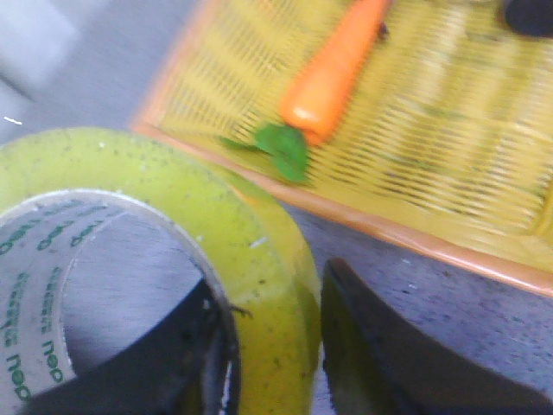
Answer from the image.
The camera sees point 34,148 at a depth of 10 centimeters.
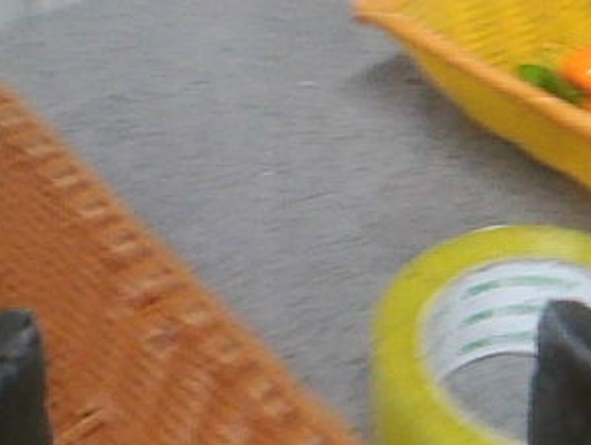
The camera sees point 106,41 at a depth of 57 centimeters.
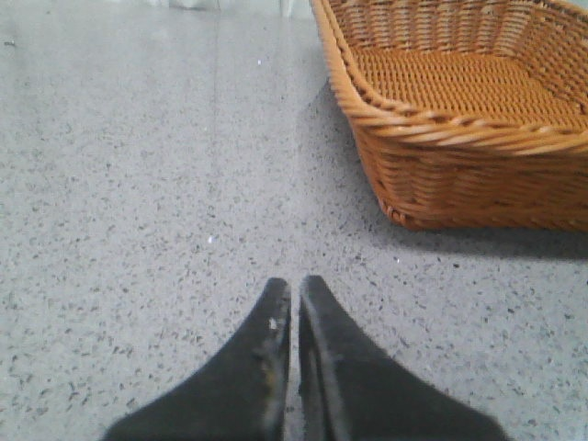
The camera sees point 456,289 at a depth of 20 centimeters.
